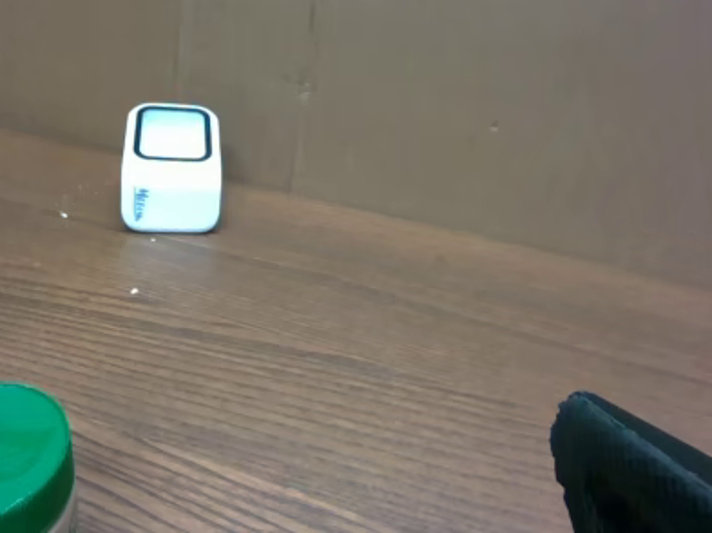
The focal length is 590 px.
* **lateral correction for the green cap located at (19,470):** left
* **gripper-frame up/down to the green cap located at (19,470) (mm; use signs: + is down):** 99
* **forward gap from the jaw tips along the tool axis to the green cap located at (19,470) (mm):** 75
